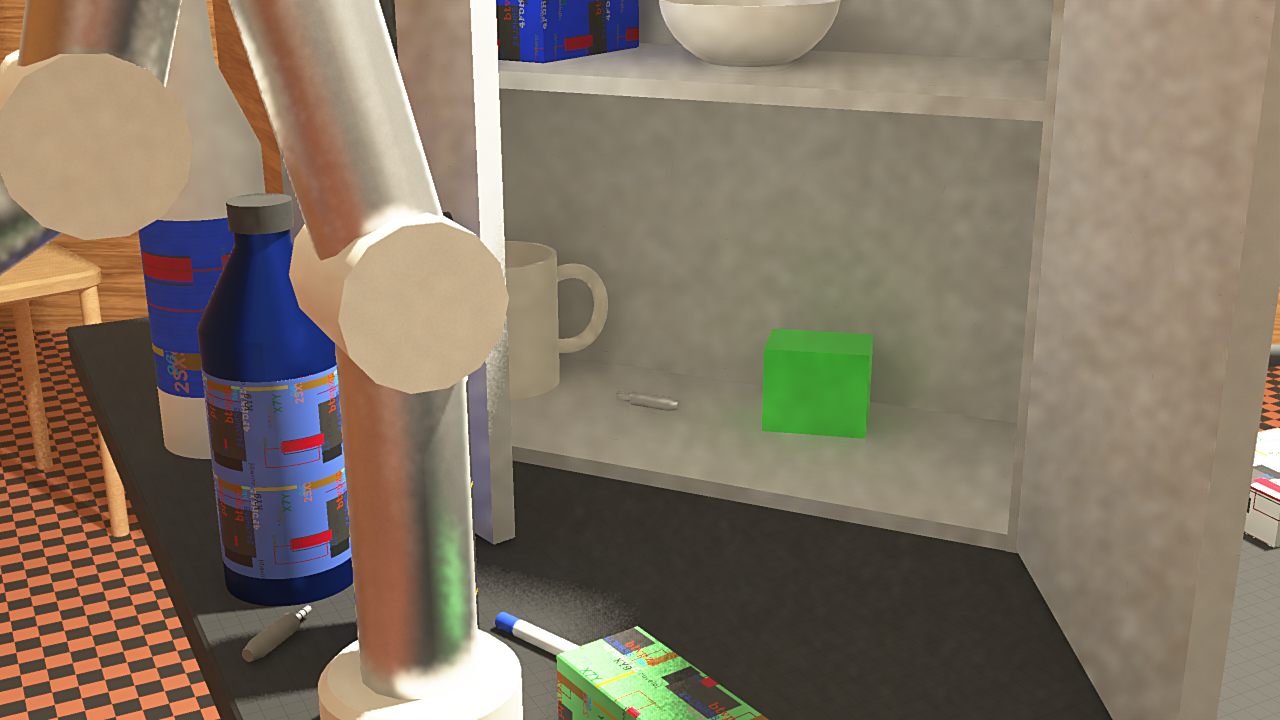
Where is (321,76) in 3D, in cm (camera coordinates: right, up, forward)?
(-10.4, 9.3, 45.9)

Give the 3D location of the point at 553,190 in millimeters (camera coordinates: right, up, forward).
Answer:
(-61, 119, 983)

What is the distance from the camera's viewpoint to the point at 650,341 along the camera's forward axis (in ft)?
3.23

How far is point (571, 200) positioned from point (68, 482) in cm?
191.1

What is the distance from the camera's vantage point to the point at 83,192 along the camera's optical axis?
0.46m

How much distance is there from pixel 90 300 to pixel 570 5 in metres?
1.63

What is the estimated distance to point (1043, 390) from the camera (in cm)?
68.4

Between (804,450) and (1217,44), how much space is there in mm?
418

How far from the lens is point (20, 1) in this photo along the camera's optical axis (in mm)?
3211

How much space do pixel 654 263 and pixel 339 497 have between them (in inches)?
13.64

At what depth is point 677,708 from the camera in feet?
1.71

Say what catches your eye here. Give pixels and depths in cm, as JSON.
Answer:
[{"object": "block", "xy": [817, 383], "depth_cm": 86.1}, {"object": "bottle", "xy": [273, 420], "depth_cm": 65.6}]

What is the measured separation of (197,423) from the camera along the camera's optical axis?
85.8 centimetres

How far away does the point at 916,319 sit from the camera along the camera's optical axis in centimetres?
89.8

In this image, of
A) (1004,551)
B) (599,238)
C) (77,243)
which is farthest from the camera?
(77,243)

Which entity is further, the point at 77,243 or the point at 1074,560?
the point at 77,243

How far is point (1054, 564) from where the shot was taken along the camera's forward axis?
26.25 inches

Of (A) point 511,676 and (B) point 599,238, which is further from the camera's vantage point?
(B) point 599,238
